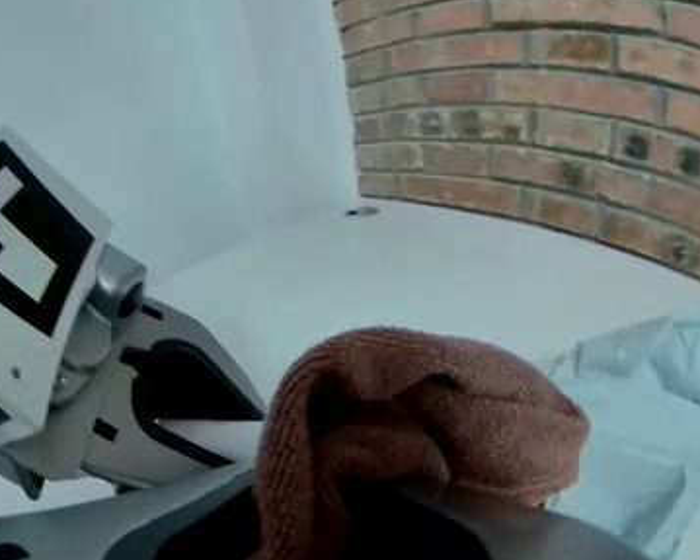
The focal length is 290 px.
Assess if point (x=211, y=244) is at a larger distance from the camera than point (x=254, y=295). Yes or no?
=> Yes.
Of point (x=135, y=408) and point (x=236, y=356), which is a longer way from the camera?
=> Point (x=236, y=356) is further away.
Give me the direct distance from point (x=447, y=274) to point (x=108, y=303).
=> The distance is about 33.9 cm.
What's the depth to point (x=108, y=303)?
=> Its depth is about 9.7 cm.
